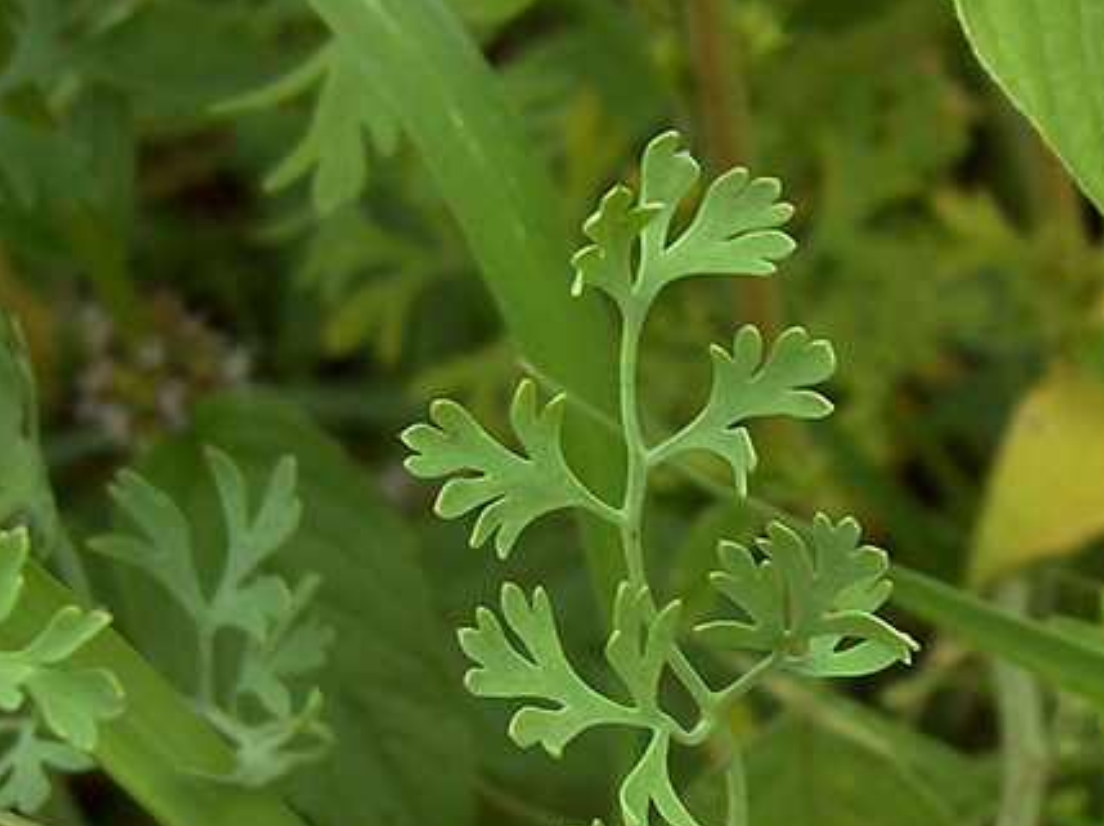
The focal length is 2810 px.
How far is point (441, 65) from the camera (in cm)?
27.9
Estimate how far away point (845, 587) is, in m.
0.231
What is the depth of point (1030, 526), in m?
0.372
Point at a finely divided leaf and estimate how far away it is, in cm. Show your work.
Position in the image: (809, 600)
Endpoints: (714, 572), (914, 642)
Size in the image = sqrt((914 - 714)**2 + (642 - 572)**2) = 212 px
True size ~ 1.7 cm
Depth = focal length * true size / size in the image = 2810 * 1.7 / 212 = 22.5 cm
